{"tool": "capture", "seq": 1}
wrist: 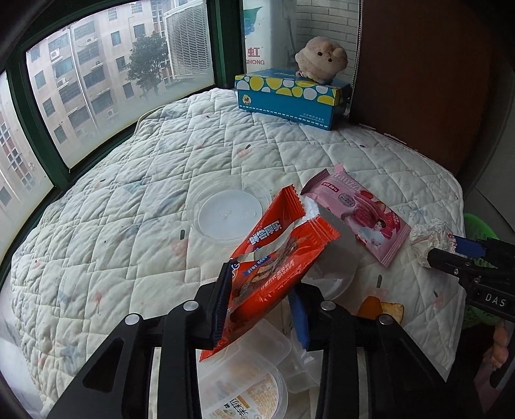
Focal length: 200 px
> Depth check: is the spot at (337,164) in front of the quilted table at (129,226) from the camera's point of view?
no
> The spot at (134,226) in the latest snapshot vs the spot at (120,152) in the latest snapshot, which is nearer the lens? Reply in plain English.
The spot at (134,226) in the latest snapshot is nearer the lens.
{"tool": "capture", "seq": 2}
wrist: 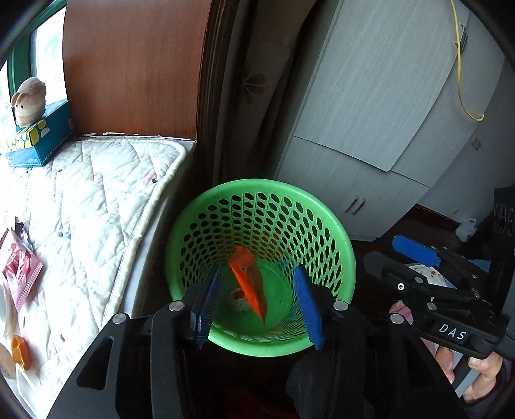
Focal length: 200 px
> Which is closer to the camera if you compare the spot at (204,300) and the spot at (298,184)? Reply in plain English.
The closer one is the spot at (204,300).
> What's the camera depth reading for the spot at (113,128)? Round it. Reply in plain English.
About 11 inches.
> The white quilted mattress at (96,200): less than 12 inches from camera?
yes
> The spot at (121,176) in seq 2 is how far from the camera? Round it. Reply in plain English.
It's about 9 inches away.
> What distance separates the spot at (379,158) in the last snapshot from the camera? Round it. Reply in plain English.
21 inches or so.
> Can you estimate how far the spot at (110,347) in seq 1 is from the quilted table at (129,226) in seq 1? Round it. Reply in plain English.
Roughly 9 inches in a straight line.
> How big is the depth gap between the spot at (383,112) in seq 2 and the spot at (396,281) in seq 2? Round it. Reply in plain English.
My estimate is 12 inches.
